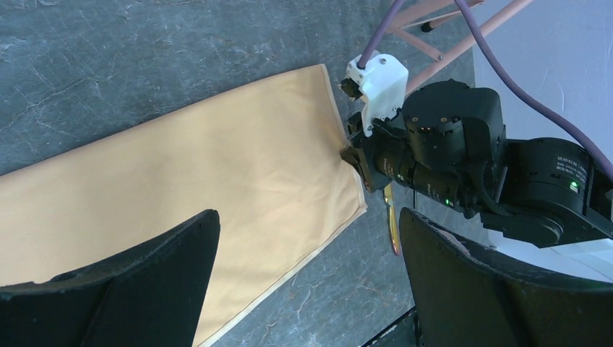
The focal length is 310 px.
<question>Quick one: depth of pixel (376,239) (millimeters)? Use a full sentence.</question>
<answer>The distance from the camera to pixel (376,239) is 522 millimetres.</answer>
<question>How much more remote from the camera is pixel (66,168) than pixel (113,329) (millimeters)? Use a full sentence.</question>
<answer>The front-to-back separation from pixel (113,329) back to pixel (66,168) is 195 millimetres.</answer>
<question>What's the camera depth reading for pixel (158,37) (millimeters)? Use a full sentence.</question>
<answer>The distance between the lens and pixel (158,37) is 311 millimetres.</answer>
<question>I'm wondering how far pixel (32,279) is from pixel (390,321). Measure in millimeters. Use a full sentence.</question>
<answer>The distance from pixel (390,321) to pixel (32,279) is 501 millimetres.</answer>
